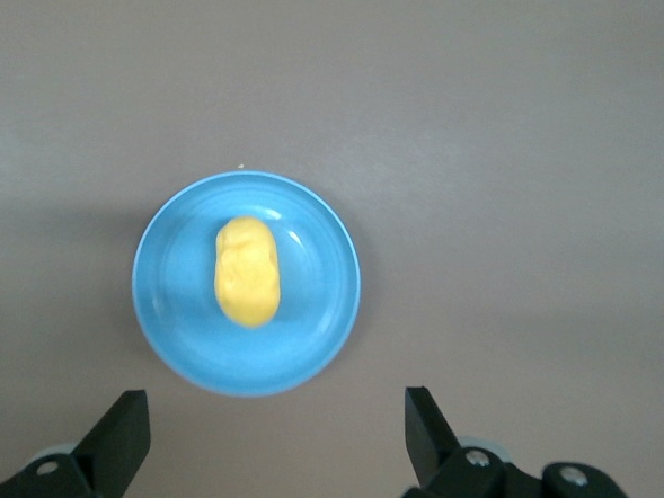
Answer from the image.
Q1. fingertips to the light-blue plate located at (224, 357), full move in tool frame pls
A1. It's 61 millimetres left, 76 millimetres down and 227 millimetres forward in the gripper's frame.

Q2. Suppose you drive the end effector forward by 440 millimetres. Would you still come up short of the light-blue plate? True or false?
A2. False.

